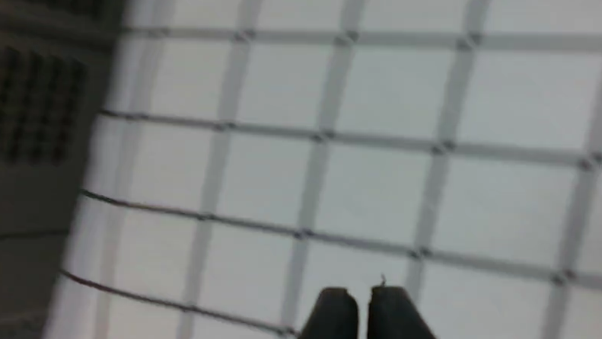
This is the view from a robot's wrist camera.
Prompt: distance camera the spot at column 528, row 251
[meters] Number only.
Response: 0.229

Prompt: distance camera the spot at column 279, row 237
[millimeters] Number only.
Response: 277

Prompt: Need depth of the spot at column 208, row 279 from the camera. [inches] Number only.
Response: 11.6

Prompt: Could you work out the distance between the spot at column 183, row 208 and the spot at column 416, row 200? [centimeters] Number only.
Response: 11.1

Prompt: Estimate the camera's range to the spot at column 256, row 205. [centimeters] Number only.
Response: 28.4

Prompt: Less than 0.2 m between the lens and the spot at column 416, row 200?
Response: No.

